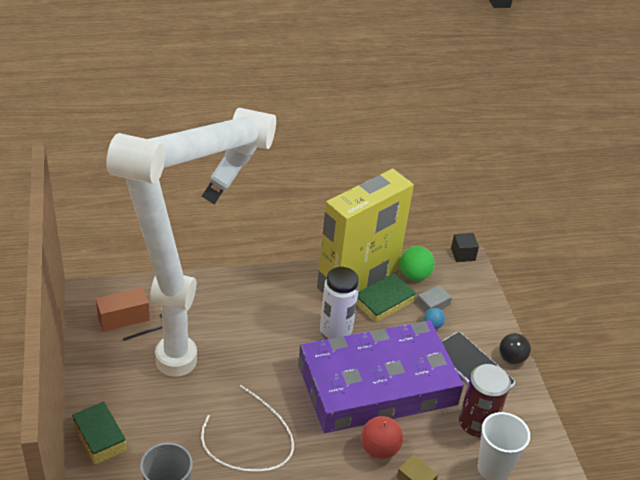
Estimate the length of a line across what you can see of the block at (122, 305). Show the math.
Actual size ~ 6.0 cm
Opposite edges: (119, 293), (127, 325)
Size in pixels = sqrt((127 - 119)**2 + (325 - 293)**2) = 33 px
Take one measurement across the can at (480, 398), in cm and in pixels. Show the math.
Actual size ~ 6.3 cm
Opposite edges: (465, 394), (502, 406)
Size in pixels = sqrt((502 - 465)**2 + (406 - 394)**2) = 39 px
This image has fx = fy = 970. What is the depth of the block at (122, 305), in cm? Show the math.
Distance = focal length * actual size / size in pixels = 970 * 6.0 / 33 = 176.4 cm
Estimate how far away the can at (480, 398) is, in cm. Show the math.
Distance = focal length * actual size / size in pixels = 970 * 6.3 / 39 = 156.7 cm
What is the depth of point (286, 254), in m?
3.029
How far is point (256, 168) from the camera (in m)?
3.330
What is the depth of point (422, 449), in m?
1.613
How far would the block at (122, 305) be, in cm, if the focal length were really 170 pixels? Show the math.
Distance = focal length * actual size / size in pixels = 170 * 6.0 / 33 = 30.9 cm
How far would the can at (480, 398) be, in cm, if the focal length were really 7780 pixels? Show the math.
Distance = focal length * actual size / size in pixels = 7780 * 6.3 / 39 = 1256.8 cm
